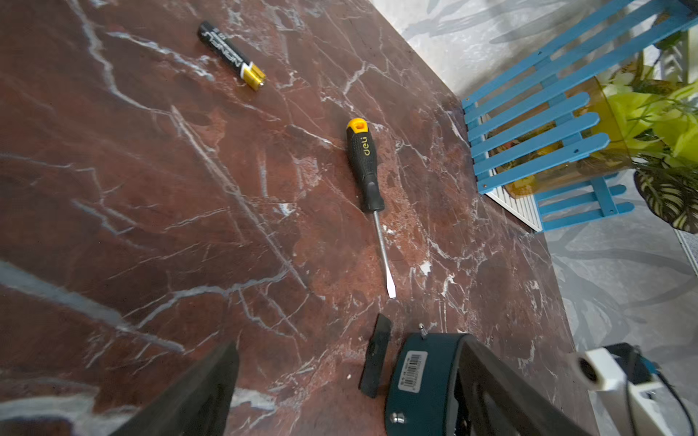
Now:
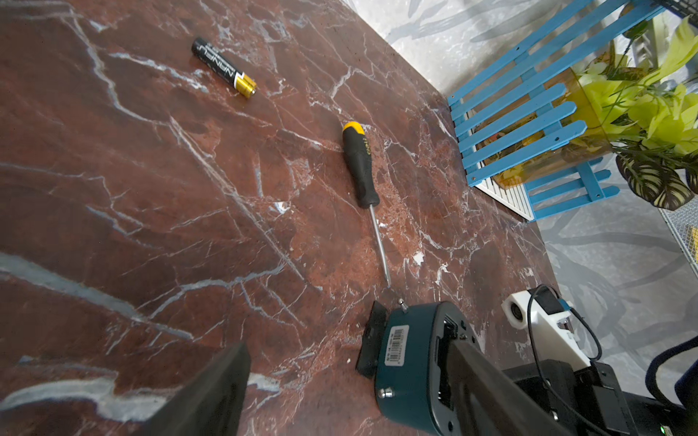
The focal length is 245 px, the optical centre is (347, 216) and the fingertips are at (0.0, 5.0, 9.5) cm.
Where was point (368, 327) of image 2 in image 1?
[372, 342]
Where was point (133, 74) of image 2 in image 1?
[133, 56]
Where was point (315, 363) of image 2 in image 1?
[313, 379]
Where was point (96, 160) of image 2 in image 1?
[87, 150]
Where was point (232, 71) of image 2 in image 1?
[238, 61]
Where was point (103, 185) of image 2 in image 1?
[93, 177]
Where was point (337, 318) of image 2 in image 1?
[339, 330]
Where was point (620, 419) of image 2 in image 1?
out of view
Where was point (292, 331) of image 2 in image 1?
[291, 344]
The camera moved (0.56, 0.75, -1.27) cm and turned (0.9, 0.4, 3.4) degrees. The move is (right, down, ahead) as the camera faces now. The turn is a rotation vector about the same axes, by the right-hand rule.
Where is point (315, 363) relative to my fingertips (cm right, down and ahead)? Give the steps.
In image 1: (313, 379)
Lens distortion: small
Corrected for the turn = (313, 379) rotated by (-0.9, -0.4, -3.4) degrees = (321, 387)
Shift in y = 387 − 363 = 24 px
Pixels from centre = 387 − 216 = 171 px
Depth = (focal length × move down − pixels from centre × move ahead) / shift = (245 × 0.75 − 171 × (-1.27)) / 24 = (183.75 − (-217.17)) / 24 = 400.92 / 24 = 16.7 cm
Right of the camera ≈ -2.2 cm
Down from the camera ≈ 9.4 cm
From the fingertips = (right, down, depth) − fingertips = (-2.2, 9.4, 16.7) − (0.0, 5.0, 9.5) = (-2.2, 4.4, 7.2) cm
Between the fingers? no
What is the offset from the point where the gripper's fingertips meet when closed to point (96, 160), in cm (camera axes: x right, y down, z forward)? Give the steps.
In image 1: (87, 150)
Lens distortion: small
Corrected for the turn = (87, 150) rotated by (-0.9, -0.4, -3.4) degrees = (81, 169)
Shift in x = 81 − 96 = -15 px
Pixels from centre = 81 − 347 = -266 px
Depth = (focal length × move right − pixels from centre × move ahead) / shift = (245 × 0.56 − (-266) × (-1.27)) / (-15) = (137.2 − 337.82) / (-15) = -200.62 / (-15) = 13.4 cm
Right of the camera ≈ -13.8 cm
Down from the camera ≈ -2.9 cm
From the fingertips = (right, down, depth) − fingertips = (-13.8, -2.9, 13.4) − (0.0, 5.0, 9.5) = (-13.8, -7.9, 3.9) cm
Between the fingers? no
